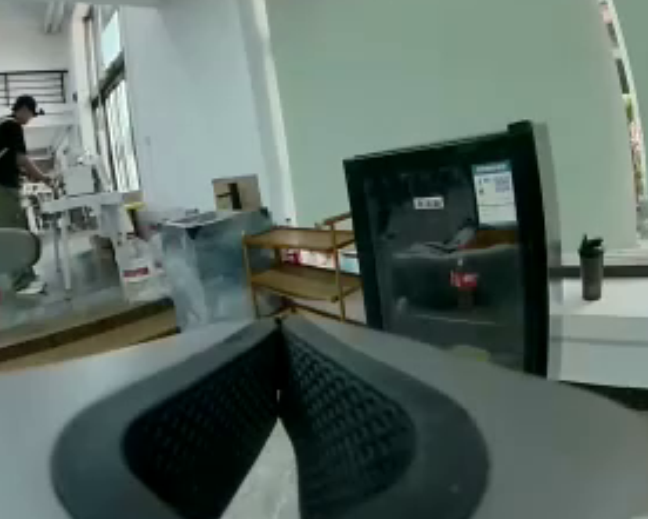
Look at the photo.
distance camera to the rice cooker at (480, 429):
Not found
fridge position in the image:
(456, 247)
